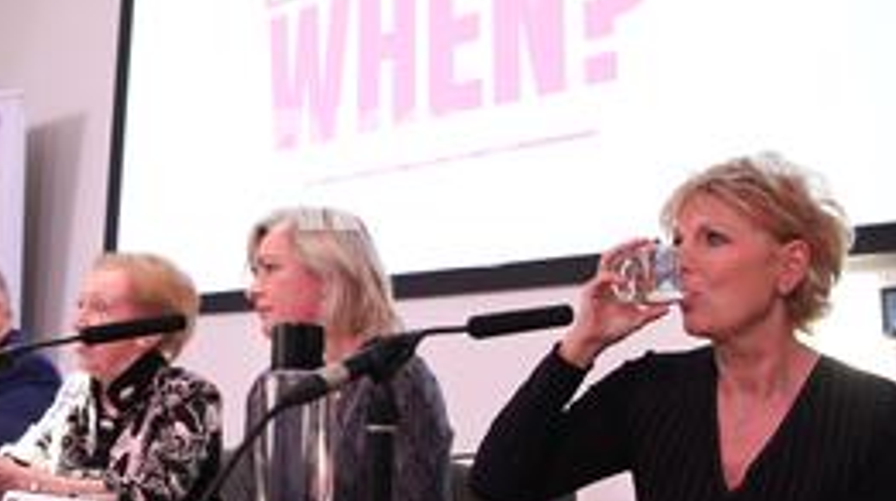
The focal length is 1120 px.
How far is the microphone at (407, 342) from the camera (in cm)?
84.8
